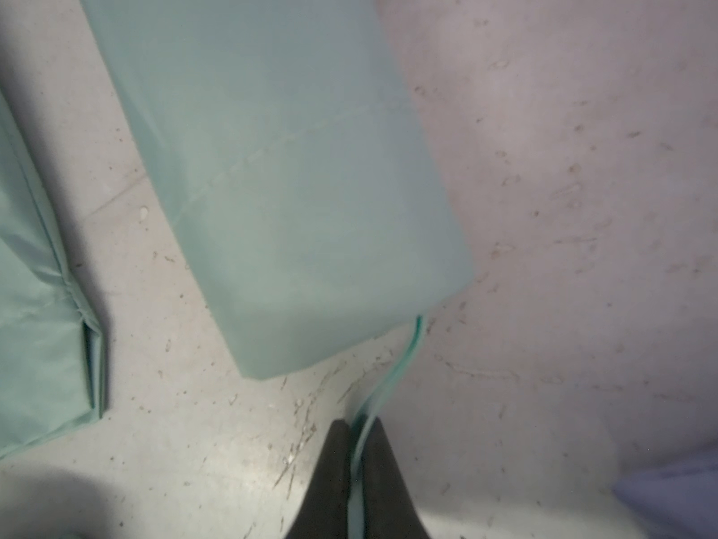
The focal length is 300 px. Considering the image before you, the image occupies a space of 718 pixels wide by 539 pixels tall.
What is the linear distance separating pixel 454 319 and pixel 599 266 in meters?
0.043

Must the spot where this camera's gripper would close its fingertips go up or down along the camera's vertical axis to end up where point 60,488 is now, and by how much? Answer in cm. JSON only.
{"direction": "down", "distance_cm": 2.9}

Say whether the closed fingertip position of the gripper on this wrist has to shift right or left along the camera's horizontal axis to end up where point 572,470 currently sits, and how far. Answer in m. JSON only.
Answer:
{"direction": "right", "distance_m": 0.064}

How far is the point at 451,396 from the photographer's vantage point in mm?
95

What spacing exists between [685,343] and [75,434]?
0.206 metres

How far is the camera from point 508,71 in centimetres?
9.1

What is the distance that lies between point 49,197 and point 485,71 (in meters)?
0.163

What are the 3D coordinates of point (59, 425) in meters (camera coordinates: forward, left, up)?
(0.107, 0.108, -0.052)

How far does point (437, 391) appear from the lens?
96mm

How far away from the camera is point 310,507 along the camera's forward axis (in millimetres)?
63

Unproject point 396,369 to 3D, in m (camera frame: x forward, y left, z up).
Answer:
(0.097, -0.012, -0.030)

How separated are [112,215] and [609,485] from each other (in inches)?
7.17

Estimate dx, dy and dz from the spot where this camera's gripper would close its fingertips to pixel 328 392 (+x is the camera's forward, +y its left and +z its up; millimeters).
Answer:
(5, 9, 12)

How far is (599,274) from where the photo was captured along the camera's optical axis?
89mm

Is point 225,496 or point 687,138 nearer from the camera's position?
point 687,138

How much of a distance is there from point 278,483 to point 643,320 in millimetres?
123

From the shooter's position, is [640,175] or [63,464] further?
[63,464]

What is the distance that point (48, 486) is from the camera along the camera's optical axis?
11.6 centimetres

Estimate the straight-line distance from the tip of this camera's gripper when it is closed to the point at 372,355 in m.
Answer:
0.025

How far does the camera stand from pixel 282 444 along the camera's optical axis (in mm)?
103

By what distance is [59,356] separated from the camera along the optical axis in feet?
0.338

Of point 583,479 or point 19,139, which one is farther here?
point 19,139

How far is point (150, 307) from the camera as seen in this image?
0.356ft

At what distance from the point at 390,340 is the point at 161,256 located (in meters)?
0.086

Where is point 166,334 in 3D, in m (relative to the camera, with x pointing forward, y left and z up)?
(0.108, 0.070, -0.022)
